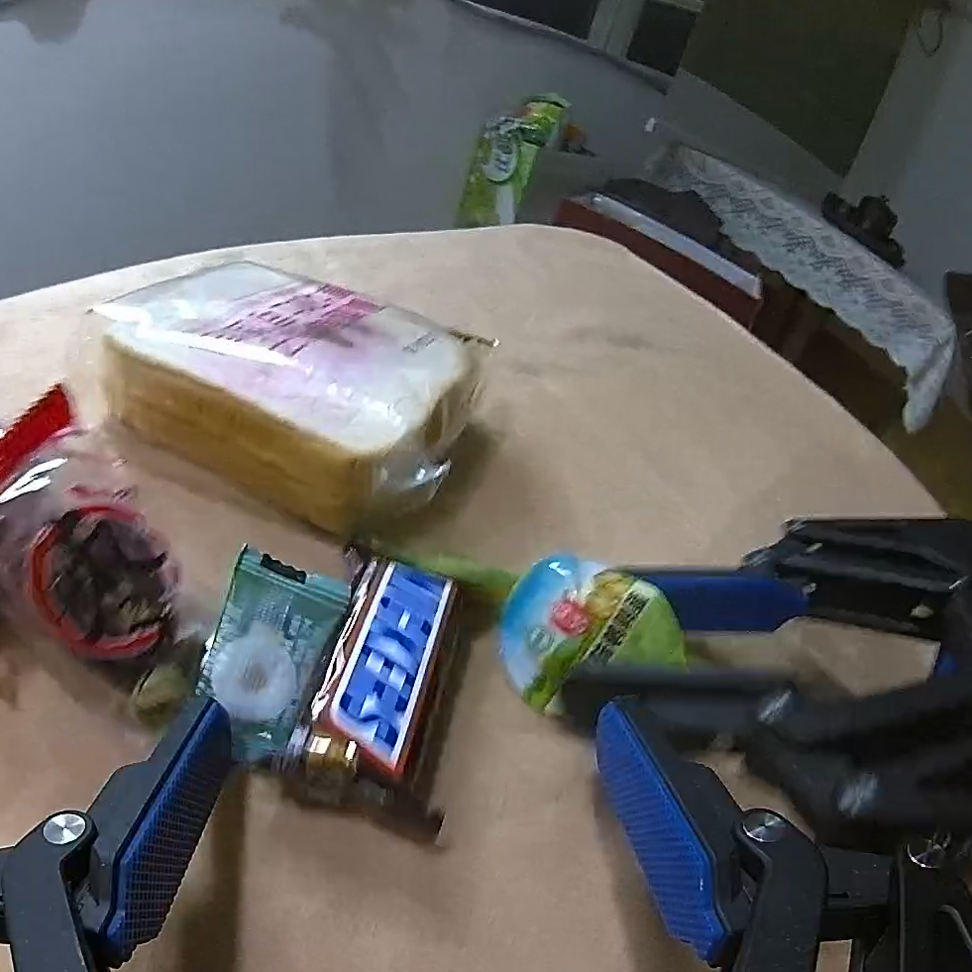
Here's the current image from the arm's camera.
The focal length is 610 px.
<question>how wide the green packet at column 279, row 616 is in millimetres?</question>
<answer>Close to 23 mm.</answer>
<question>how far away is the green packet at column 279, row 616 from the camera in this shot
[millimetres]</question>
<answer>Estimated at 123 mm.</answer>
